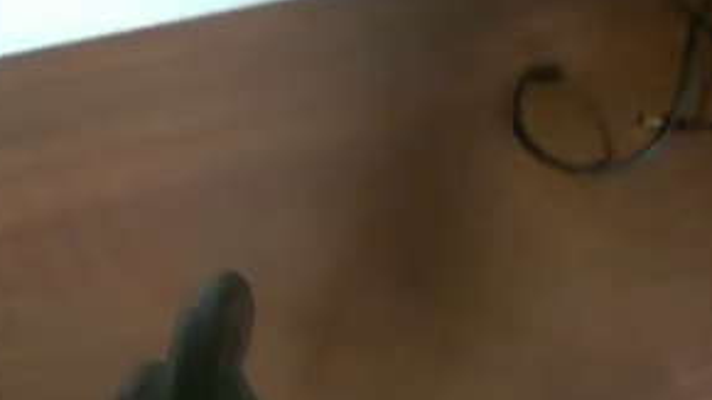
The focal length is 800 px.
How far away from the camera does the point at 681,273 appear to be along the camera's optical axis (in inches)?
25.19

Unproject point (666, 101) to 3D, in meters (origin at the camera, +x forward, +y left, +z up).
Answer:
(0.744, -0.262, 0.087)

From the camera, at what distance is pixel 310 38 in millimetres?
674

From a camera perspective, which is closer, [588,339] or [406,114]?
[588,339]

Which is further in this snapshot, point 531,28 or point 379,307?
point 531,28

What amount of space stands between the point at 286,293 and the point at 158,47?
0.231 meters

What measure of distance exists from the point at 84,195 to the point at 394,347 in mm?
231

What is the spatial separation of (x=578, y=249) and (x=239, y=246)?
0.250 m

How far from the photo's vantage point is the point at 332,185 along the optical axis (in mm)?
596

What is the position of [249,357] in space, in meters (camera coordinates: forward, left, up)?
(0.505, 0.068, -0.098)

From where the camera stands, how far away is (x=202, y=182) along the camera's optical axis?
1.857 feet

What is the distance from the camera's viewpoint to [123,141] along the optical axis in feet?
1.860

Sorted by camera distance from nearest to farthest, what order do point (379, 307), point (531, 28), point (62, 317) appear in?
point (62, 317)
point (379, 307)
point (531, 28)

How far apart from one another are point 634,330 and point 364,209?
0.198 m

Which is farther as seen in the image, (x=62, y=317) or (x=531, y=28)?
(x=531, y=28)

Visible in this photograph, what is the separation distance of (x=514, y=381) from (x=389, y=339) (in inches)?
3.27

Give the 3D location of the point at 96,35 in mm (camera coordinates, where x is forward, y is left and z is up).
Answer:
(609, 207, 131)

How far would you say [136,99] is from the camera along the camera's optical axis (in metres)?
0.589

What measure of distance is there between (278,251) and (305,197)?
0.166 feet

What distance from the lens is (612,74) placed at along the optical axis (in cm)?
74.5

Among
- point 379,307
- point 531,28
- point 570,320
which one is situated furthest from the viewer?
point 531,28

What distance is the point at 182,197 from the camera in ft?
1.821

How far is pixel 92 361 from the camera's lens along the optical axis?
0.475m
